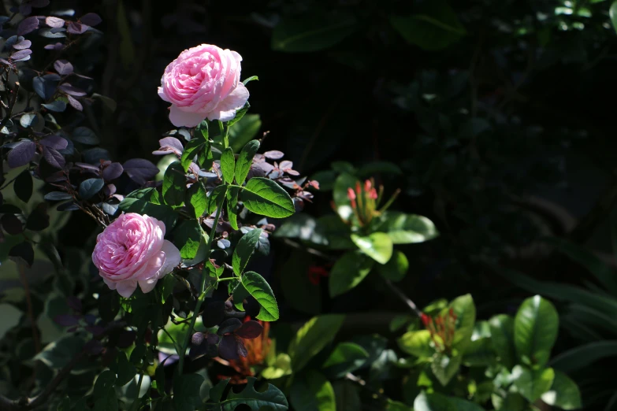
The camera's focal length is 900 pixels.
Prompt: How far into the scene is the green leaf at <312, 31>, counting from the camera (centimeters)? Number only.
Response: 129.0

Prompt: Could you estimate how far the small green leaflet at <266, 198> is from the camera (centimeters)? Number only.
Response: 79.5

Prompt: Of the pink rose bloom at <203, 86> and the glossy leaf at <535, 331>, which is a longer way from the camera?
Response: glossy leaf

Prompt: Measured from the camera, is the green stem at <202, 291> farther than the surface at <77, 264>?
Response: No

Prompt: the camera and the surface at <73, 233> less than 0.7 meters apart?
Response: No

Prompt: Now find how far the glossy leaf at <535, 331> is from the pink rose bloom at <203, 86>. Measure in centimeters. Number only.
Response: 53.6

